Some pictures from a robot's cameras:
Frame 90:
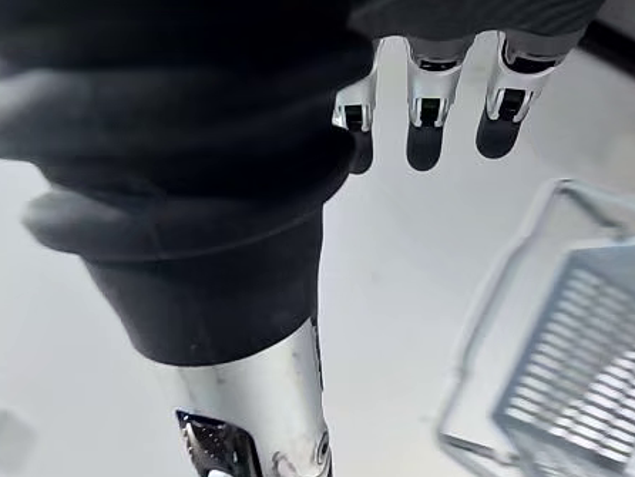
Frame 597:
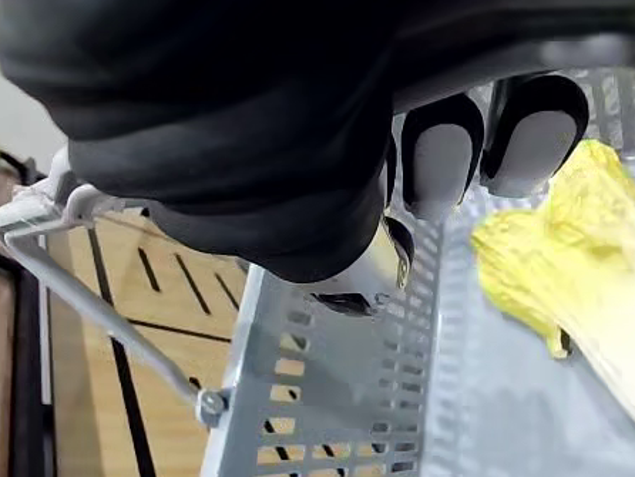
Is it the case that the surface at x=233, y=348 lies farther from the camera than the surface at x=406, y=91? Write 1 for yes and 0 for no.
1
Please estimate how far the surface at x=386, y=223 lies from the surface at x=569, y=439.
Straight line: 10.1 in.
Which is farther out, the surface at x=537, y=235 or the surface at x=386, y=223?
I'd go with the surface at x=537, y=235.
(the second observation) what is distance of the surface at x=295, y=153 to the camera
Maybe 2.5 in.
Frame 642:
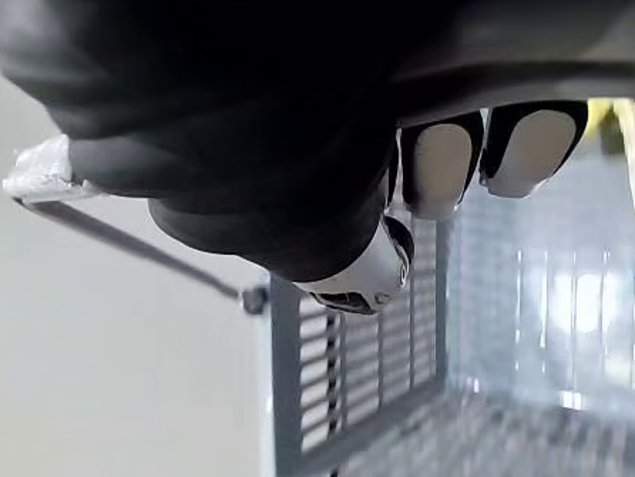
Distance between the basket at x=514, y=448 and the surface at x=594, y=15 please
Close to 11.5 in.
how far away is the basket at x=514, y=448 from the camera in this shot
Approximately 10.8 in.
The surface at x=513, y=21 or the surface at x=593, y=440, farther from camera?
the surface at x=593, y=440
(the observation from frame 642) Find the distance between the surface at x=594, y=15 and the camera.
It's roughly 2.3 in from the lens.
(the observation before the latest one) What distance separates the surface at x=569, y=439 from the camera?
Its depth is about 10.3 in.
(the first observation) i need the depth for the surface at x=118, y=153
The surface at x=118, y=153 sits about 2.4 in away.
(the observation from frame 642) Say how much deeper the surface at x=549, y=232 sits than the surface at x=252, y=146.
The surface at x=549, y=232 is farther by 10.1 in.
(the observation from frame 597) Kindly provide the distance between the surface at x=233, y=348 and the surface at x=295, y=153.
My estimate is 6.4 in.
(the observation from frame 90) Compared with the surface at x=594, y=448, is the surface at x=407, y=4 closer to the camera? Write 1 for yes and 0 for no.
1
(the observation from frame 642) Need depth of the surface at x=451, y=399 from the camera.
Close to 13.3 in.
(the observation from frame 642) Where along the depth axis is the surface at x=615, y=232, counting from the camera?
Depth: 11.2 in.
